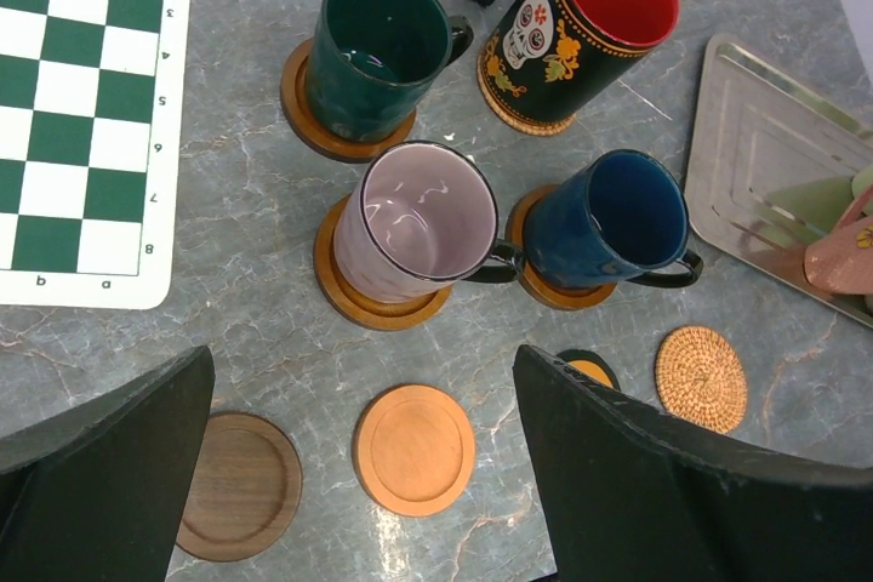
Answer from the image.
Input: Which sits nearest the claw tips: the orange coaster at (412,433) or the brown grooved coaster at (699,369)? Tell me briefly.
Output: It's the orange coaster that's closer.
